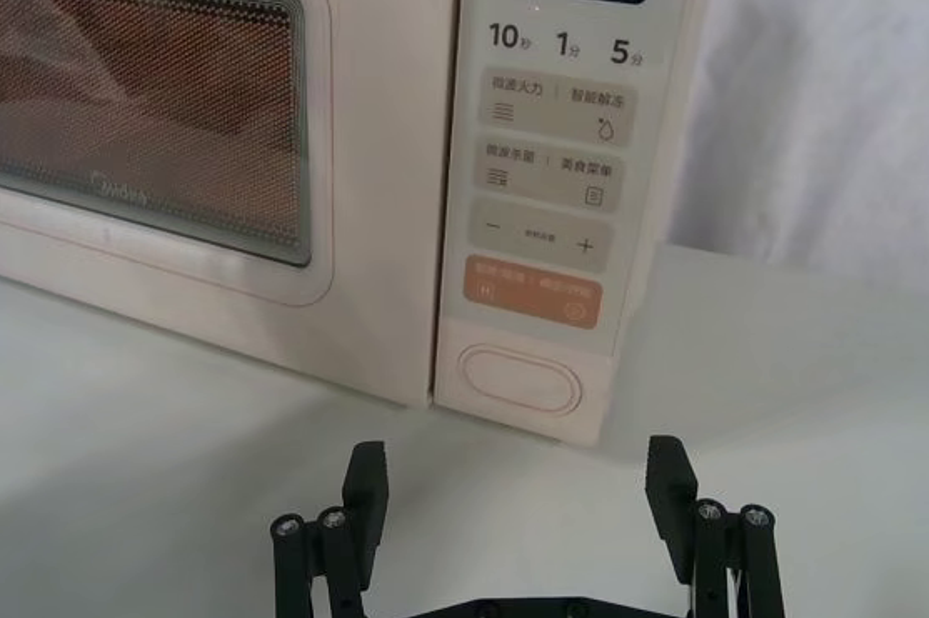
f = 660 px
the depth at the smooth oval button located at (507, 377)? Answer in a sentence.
Relative to the camera, the smooth oval button located at (507, 377) sits at a depth of 295 millimetres.
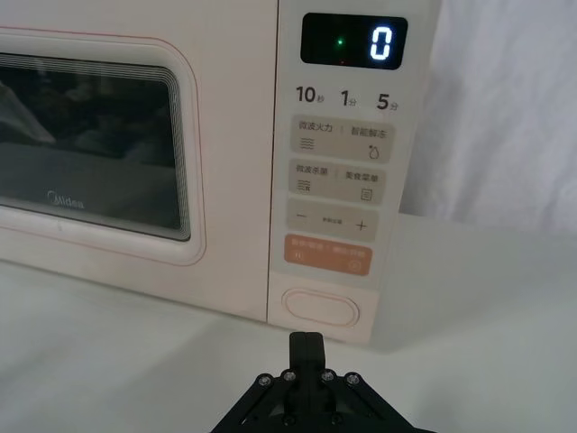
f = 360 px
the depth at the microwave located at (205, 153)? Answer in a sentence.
Relative to the camera, the microwave located at (205, 153) sits at a depth of 229 millimetres.
